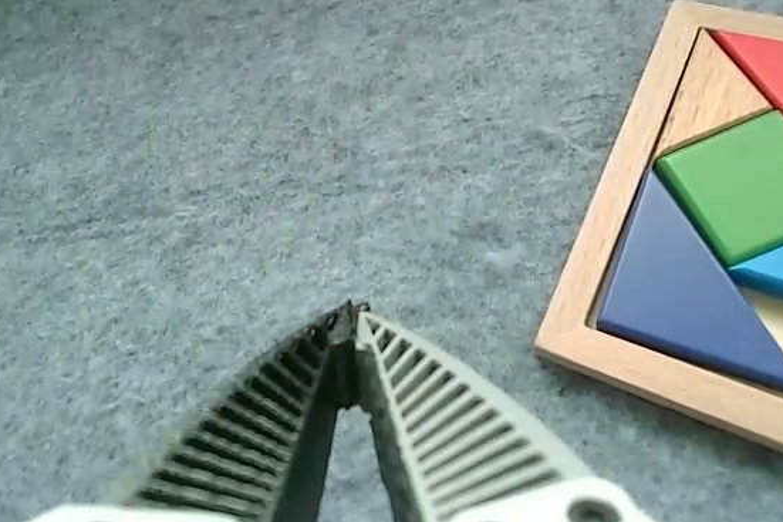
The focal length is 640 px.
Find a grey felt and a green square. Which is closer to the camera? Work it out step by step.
Grey felt: pixel (235, 110), depth ~ 23.4 cm
Green square: pixel (752, 184), depth ~ 16.7 cm
Depths: 16.7 < 23.4
Answer: green square
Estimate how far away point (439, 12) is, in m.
0.233
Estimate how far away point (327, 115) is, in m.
0.223
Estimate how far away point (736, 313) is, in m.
0.154
